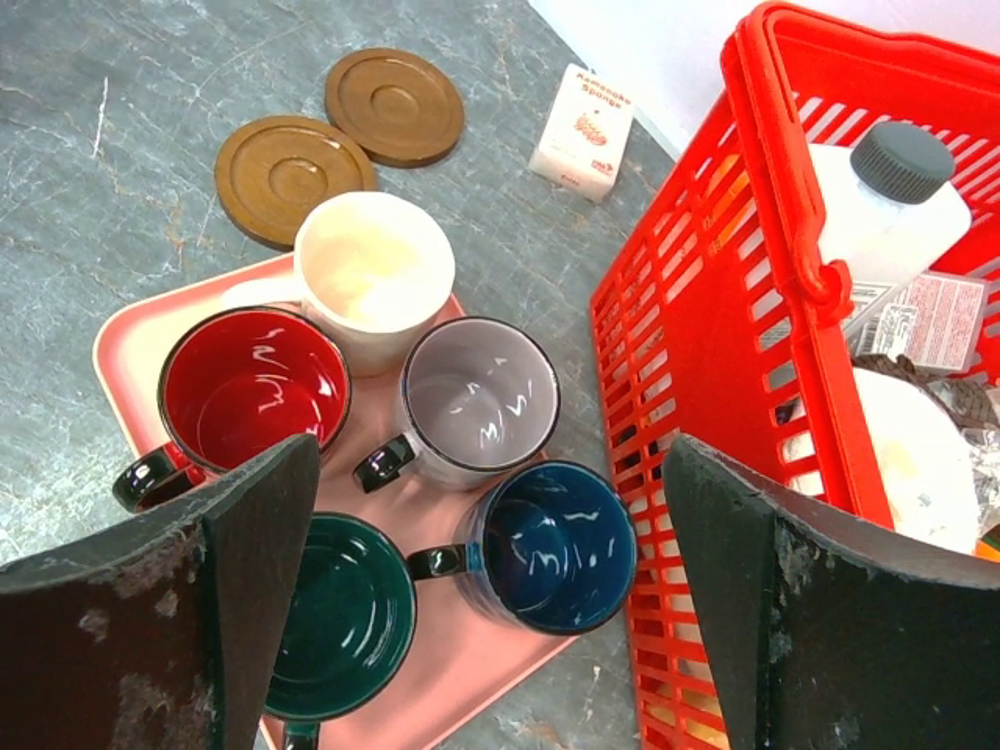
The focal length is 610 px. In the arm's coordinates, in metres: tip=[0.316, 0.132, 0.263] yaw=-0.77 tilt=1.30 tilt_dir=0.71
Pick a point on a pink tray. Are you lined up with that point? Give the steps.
Pink tray: at (466, 660)
Where the gripper would land if it went straight down: (384, 540)
Offset right in the image ≈ 0.064 m
Offset up in the image ≈ -0.056 m
Image right, in the arm's axes = (cos(yaw), sin(yaw)) = (cos(-0.77), sin(-0.77)) = (0.718, -0.696)
Image up, in the arm's axes = (-sin(yaw), cos(yaw)) = (0.696, 0.718)
Move = offset right * image right + offset up * image up = 0.064 * (0.718, -0.696) + (-0.056) * (0.696, 0.718) = (0.007, -0.085) m
Target = tip + move = (0.316, 0.132) + (0.007, -0.085) = (0.323, 0.047) m
Distance to move = sqrt(0.007^2 + (-0.085)^2) = 0.085 m
Lined up (within 0.02 m)? 0.085 >= 0.02, so no
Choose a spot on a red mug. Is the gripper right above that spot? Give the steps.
Red mug: at (255, 375)
Where the gripper would land if it went straight down: (384, 540)
Offset right in the image ≈ -0.073 m
Offset up in the image ≈ 0.098 m
Image right, in the arm's axes = (cos(yaw), sin(yaw)) = (cos(-0.77), sin(-0.77)) = (0.718, -0.696)
Image up, in the arm's axes = (-sin(yaw), cos(yaw)) = (0.696, 0.718)
Move = offset right * image right + offset up * image up = -0.073 * (0.718, -0.696) + 0.098 * (0.696, 0.718) = (0.016, 0.121) m
Target = tip + move = (0.316, 0.132) + (0.016, 0.121) = (0.332, 0.253) m
Distance to move = sqrt(0.016^2 + 0.121^2) = 0.122 m
Lined up (within 0.02 m)? 0.122 >= 0.02, so no
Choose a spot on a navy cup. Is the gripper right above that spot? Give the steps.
Navy cup: at (542, 555)
Where the gripper would land if it went straight down: (384, 540)
Offset right in the image ≈ 0.113 m
Offset up in the image ≈ 0.004 m
Image right, in the arm's axes = (cos(yaw), sin(yaw)) = (cos(-0.77), sin(-0.77)) = (0.718, -0.696)
Image up, in the arm's axes = (-sin(yaw), cos(yaw)) = (0.696, 0.718)
Move = offset right * image right + offset up * image up = 0.113 * (0.718, -0.696) + 0.004 * (0.696, 0.718) = (0.084, -0.076) m
Target = tip + move = (0.316, 0.132) + (0.084, -0.076) = (0.400, 0.056) m
Distance to move = sqrt(0.084^2 + (-0.076)^2) = 0.113 m
Lined up (within 0.02 m)? 0.113 >= 0.02, so no
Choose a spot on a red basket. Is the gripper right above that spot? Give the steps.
Red basket: at (716, 269)
Where the gripper would land if it went straight down: (384, 540)
Offset right in the image ≈ 0.143 m
Offset up in the image ≈ 0.123 m
Image right, in the arm's axes = (cos(yaw), sin(yaw)) = (cos(-0.77), sin(-0.77)) = (0.718, -0.696)
Image up, in the arm's axes = (-sin(yaw), cos(yaw)) = (0.696, 0.718)
Move = offset right * image right + offset up * image up = 0.143 * (0.718, -0.696) + 0.123 * (0.696, 0.718) = (0.188, -0.011) m
Target = tip + move = (0.316, 0.132) + (0.188, -0.011) = (0.504, 0.121) m
Distance to move = sqrt(0.188^2 + (-0.011)^2) = 0.188 m
Lined up (within 0.02 m)? 0.188 >= 0.02, so no
